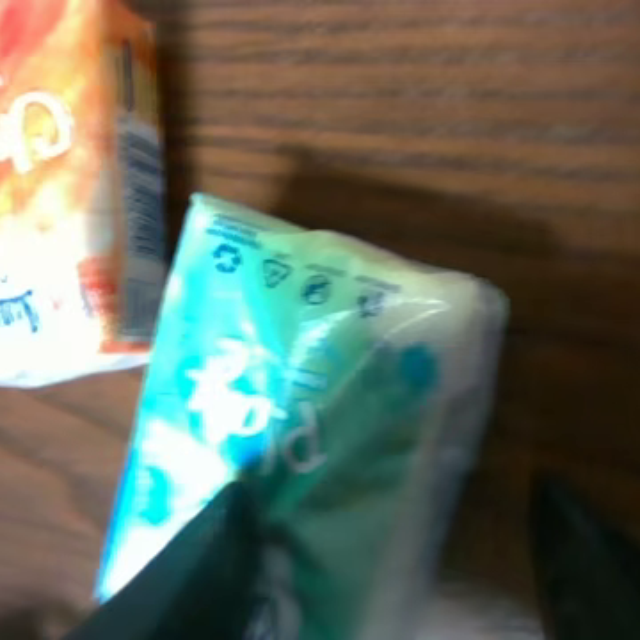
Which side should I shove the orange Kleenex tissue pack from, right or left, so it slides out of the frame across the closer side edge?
Right.
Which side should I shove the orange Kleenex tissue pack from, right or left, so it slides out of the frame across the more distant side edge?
Left.
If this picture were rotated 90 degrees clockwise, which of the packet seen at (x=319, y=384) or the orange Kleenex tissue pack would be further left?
The packet.
